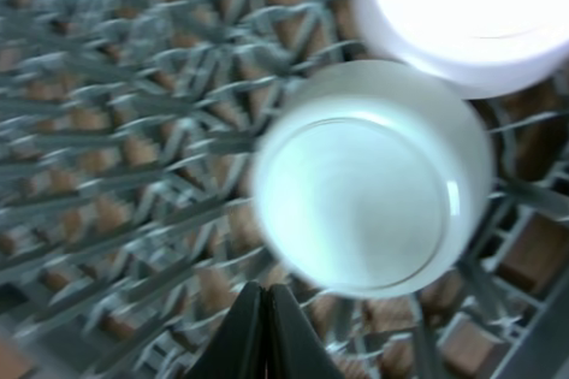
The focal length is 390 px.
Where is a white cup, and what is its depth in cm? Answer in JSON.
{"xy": [373, 176], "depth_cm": 16.1}
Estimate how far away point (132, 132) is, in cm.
30.1
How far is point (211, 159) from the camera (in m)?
0.285
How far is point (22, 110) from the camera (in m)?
0.297
